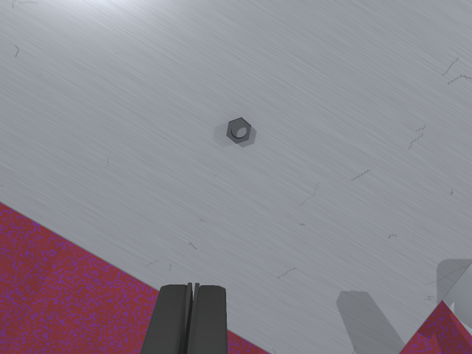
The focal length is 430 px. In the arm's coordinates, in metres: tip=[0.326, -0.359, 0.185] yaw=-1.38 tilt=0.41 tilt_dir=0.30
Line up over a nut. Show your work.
Nut: at (234, 137)
Spot straight below the gripper: (232, 169)
Offset right in the picture: about 0.002 m
Offset up in the picture: about 0.020 m
Picture right, in the arm's axes = (cos(yaw), sin(yaw)) = (cos(-1.38), sin(-1.38)) = (0.190, -0.982)
Picture up, in the arm's axes = (-sin(yaw), cos(yaw)) = (0.982, 0.190)
Move = offset right * picture right + offset up * picture up = 0.002 * (0.190, -0.982) + 0.020 * (0.982, 0.190) = (0.020, 0.002) m
Goal = tip + move = (0.326, -0.359) + (0.020, 0.002) = (0.346, -0.357) m
Length of the move = sqrt(0.020^2 + 0.002^2) = 0.02010 m
Lined up before moving (within 0.02 m)? 0.02010 >= 0.02, so no
